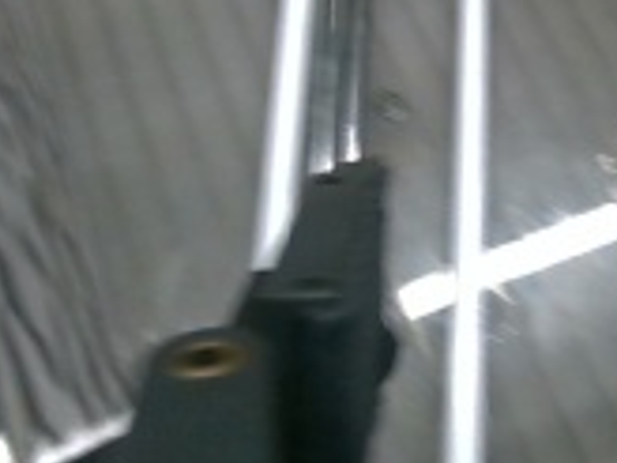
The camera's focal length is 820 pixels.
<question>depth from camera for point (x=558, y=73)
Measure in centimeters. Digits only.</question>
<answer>19.6</answer>
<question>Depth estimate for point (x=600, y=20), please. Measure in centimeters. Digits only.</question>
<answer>20.0</answer>
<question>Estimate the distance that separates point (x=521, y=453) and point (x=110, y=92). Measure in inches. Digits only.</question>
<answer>5.0</answer>
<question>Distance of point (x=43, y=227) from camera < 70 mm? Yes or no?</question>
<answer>No.</answer>
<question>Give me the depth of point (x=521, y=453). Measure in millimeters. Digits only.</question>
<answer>167</answer>
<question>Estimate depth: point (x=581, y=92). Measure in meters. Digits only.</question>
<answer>0.194</answer>
